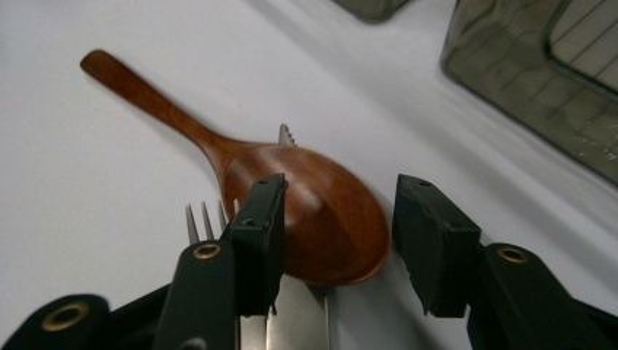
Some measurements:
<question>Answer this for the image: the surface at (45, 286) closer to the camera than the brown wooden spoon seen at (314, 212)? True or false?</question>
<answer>False</answer>
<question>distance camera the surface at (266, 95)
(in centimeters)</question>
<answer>Approximately 14.7 centimeters</answer>
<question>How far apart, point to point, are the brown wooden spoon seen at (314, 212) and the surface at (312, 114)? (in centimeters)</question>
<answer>Approximately 5.9 centimeters</answer>
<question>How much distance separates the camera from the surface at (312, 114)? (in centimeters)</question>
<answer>Approximately 13.8 centimeters</answer>
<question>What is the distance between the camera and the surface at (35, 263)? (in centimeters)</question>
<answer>Approximately 13.1 centimeters</answer>
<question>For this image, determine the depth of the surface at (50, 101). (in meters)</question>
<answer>Approximately 0.170 meters</answer>
